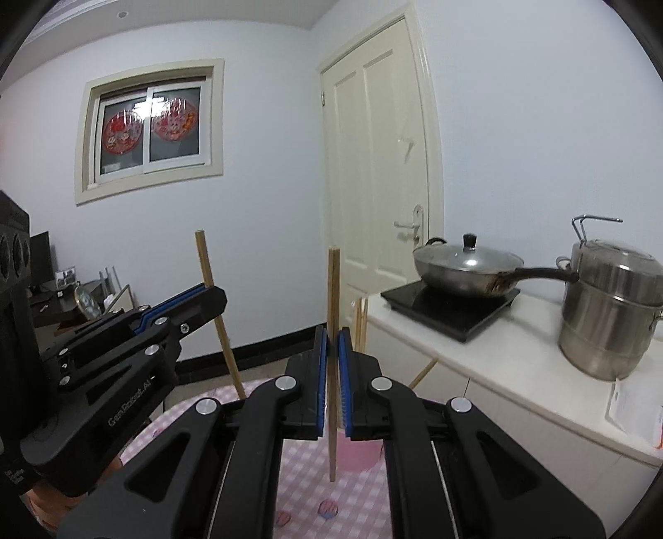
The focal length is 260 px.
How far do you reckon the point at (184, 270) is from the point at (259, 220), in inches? 22.7
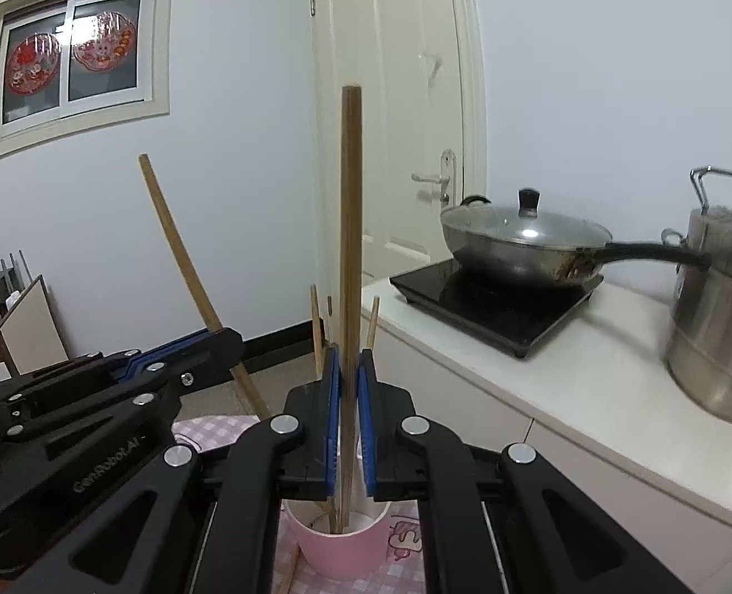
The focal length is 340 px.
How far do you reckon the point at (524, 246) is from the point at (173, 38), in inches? 62.2
